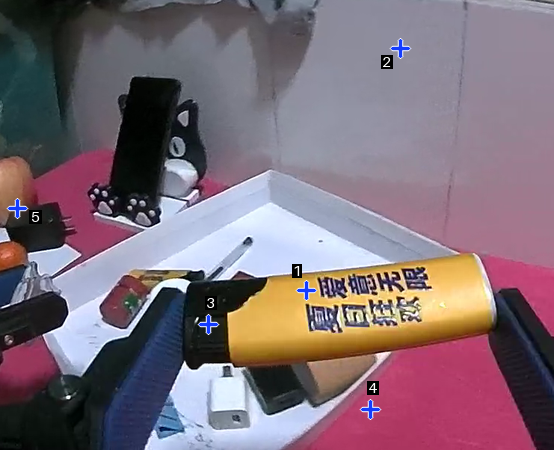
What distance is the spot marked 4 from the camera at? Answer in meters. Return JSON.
{"result_m": 0.307}

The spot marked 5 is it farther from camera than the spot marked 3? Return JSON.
{"result": true}

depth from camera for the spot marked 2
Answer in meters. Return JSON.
{"result_m": 0.380}

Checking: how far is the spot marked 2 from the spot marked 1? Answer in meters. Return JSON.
{"result_m": 0.336}

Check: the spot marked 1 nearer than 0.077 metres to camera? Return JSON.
{"result": false}

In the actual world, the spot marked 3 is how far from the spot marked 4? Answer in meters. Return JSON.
{"result_m": 0.241}

